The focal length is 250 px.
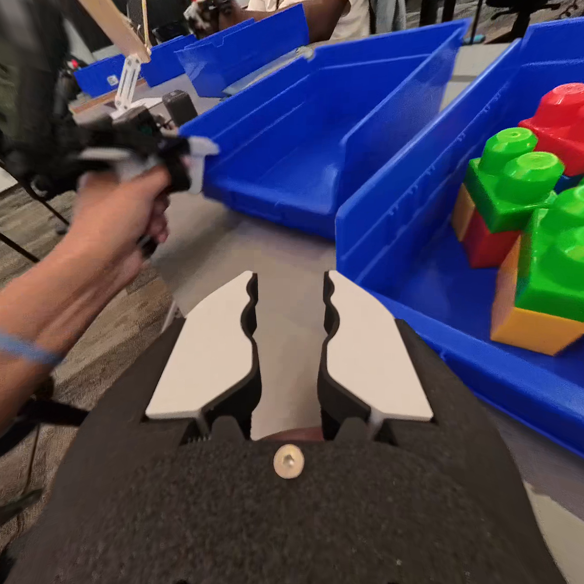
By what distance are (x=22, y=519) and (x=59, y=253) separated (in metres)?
1.28

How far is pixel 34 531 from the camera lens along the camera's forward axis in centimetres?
4.3

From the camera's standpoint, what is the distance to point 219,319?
91 millimetres

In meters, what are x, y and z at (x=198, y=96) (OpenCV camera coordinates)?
(-0.280, -0.584, 0.730)

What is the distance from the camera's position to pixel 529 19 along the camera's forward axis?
6.144 feet

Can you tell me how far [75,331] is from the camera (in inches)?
8.56

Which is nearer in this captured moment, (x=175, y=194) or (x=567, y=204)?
(x=567, y=204)

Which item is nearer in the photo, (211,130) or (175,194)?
(211,130)

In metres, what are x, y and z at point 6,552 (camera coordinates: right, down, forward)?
(-0.595, 0.543, 0.510)

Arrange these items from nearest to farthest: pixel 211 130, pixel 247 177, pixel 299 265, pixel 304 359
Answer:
pixel 304 359, pixel 299 265, pixel 211 130, pixel 247 177

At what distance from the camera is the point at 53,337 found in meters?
0.20

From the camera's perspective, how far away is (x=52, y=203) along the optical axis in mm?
2695

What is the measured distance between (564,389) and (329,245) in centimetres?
19.5

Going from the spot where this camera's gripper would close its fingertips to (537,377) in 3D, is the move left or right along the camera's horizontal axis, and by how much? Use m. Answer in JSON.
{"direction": "right", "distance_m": 0.104}

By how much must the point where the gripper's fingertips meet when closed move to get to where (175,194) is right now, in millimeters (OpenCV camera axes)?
(-201, -159, 280)

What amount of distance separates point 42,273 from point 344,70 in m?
0.46

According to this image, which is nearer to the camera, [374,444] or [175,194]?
[374,444]

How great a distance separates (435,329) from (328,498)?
10.9cm

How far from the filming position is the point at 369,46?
0.34m

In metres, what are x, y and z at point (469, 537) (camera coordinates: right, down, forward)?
(0.029, 0.040, 0.040)

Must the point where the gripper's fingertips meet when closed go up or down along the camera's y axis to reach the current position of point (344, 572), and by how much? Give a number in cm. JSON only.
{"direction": "down", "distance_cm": 5.2}

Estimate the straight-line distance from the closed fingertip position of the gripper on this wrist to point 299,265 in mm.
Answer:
108

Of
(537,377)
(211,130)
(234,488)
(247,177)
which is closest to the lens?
(234,488)

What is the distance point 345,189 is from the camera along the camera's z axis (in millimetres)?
203

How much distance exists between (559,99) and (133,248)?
0.38 metres

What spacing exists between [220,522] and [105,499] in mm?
24

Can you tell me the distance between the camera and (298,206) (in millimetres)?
219
